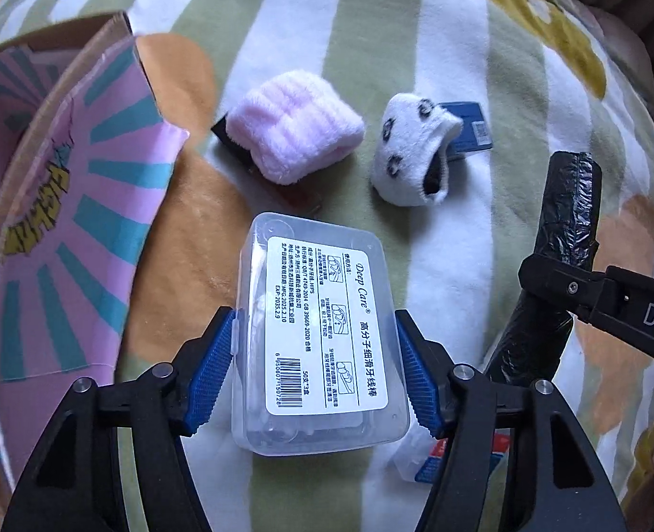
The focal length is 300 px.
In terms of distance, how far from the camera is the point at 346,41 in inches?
6.90

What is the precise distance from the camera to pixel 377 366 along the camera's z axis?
4.09 inches

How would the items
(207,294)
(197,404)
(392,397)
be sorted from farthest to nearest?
(207,294) → (392,397) → (197,404)

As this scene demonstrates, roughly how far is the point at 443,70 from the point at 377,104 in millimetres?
79

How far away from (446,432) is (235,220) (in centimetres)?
14.4

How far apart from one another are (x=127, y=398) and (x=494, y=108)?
0.966 feet

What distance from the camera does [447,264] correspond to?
0.577 ft

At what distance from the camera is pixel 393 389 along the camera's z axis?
0.101m

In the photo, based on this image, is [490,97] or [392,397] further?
[490,97]

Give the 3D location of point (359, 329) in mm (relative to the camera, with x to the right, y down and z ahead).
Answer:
(12, 24, 108)

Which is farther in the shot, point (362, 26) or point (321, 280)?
point (362, 26)

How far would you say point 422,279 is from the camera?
0.176 meters

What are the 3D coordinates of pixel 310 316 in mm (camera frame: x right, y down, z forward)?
(-6, 18, 104)

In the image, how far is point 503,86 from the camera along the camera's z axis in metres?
0.198

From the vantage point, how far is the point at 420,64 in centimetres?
18.6

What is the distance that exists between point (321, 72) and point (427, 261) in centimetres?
14.6

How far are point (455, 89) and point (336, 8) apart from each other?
0.389 feet

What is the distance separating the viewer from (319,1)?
171 millimetres

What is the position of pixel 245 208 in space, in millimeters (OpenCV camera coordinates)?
(-46, -32, 161)

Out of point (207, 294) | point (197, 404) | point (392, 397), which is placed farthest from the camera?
point (207, 294)

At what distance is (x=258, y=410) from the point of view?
8.5 cm

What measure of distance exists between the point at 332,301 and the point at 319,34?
0.196 metres

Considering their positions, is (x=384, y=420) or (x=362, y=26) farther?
(x=362, y=26)
